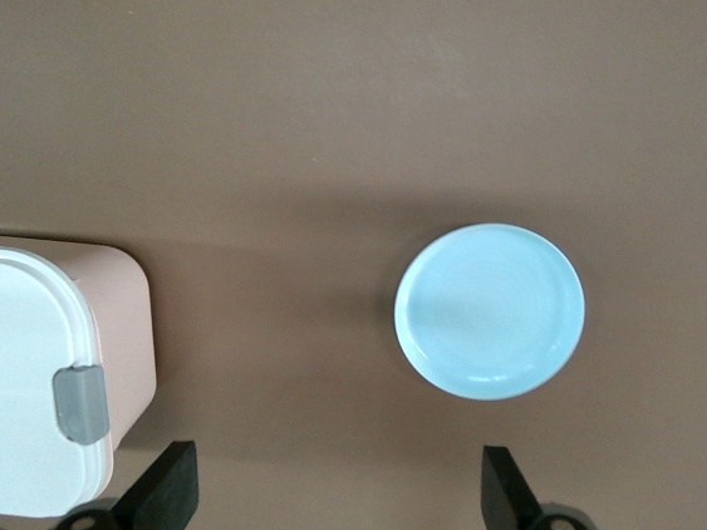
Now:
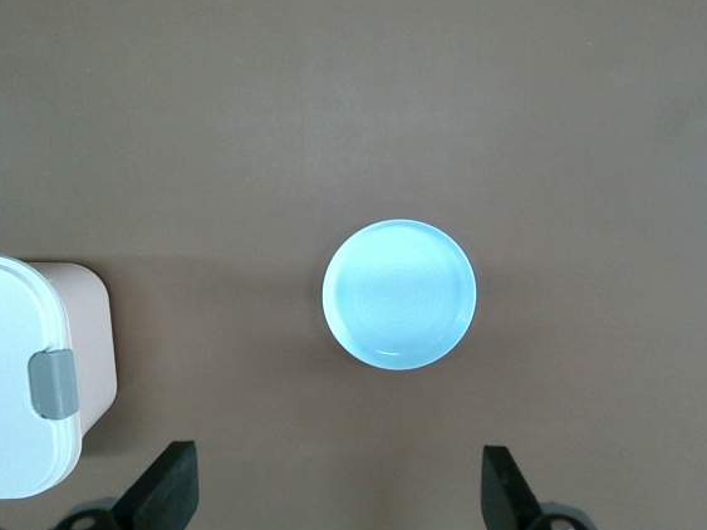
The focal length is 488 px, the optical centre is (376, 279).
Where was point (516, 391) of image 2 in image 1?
[612, 431]
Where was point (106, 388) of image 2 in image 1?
[143, 390]
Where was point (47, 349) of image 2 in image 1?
[73, 365]
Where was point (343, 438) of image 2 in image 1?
[402, 462]
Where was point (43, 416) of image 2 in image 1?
[69, 438]
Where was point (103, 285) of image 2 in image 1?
[142, 273]
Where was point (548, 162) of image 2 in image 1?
[700, 162]
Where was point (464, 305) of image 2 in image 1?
[564, 331]
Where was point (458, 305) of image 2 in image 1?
[558, 330]
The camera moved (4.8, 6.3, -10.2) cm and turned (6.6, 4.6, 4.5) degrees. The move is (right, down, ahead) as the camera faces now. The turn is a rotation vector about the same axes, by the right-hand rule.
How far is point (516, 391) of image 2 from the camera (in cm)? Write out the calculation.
Match in image 1: (612, 431)
Lens distortion: small
Corrected for the turn = (612, 431) rotated by (-6.6, -4.6, -4.5) degrees = (587, 470)
Parallax in y = 470 - 391 = 79 px
Pixels from centre = 470 - 279 = 191 px
Depth = (focal length * move down - pixels from centre * move ahead) / parallax = (488 * 6.3 - 191 * (-10.2)) / 79 = (3074.4 - (-1948.2)) / 79 = 5022.6 / 79 = 63.6 cm
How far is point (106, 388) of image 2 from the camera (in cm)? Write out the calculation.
Match in image 1: (143, 390)
Lens distortion: small
Corrected for the turn = (143, 390) rotated by (-6.6, -4.6, -4.5) degrees = (96, 479)
Parallax in y = 479 - 388 = 91 px
Pixels from centre = 479 - 279 = 200 px
Depth = (focal length * move down - pixels from centre * move ahead) / parallax = (488 * 6.3 - 200 * (-10.2)) / 91 = (3074.4 - (-2040)) / 91 = 5114.4 / 91 = 56.2 cm
